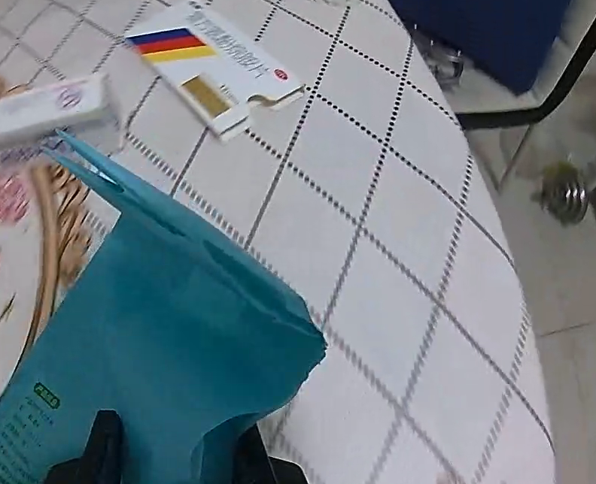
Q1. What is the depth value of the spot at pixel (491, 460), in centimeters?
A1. about 21.3 centimetres

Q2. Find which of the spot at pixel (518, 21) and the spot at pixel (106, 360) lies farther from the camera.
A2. the spot at pixel (518, 21)

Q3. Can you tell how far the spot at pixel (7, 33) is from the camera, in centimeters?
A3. about 36.0 centimetres

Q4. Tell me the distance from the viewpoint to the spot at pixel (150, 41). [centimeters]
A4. about 33.4 centimetres

